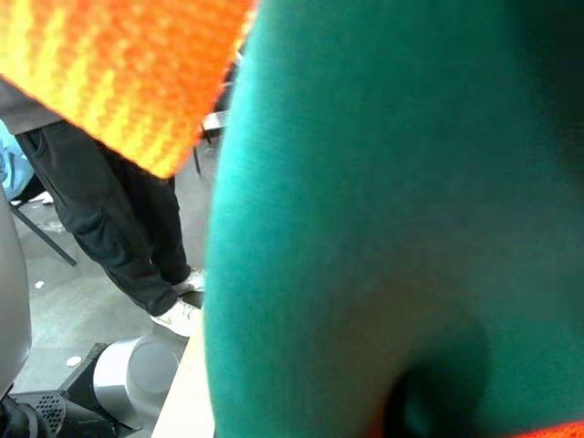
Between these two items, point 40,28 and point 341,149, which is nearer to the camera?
point 341,149

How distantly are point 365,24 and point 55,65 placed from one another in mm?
65

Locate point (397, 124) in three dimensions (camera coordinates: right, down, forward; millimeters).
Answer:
(14, -12, 46)

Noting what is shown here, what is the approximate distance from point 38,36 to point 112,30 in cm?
1.8

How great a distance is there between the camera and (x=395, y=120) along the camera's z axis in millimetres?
46

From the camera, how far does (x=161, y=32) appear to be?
0.237 feet

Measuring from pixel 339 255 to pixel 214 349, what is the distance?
0.082ft

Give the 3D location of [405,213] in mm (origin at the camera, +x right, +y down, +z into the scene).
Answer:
(16, -1, 49)

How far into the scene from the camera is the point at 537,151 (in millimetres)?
51

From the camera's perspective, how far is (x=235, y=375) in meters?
0.056

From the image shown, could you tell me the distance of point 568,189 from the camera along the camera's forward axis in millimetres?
51

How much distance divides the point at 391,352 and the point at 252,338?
23 millimetres

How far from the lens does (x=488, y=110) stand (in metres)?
0.048

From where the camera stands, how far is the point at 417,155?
4.7 centimetres

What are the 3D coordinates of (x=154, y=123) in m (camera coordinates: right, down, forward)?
(-0.029, -0.020, 0.077)

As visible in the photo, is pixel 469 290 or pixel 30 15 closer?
pixel 469 290

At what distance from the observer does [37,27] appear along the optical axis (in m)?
0.075

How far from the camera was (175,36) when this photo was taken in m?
0.073

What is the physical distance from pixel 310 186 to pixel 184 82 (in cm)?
4.5

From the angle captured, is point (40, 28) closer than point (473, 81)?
No

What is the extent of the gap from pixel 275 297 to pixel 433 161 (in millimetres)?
28
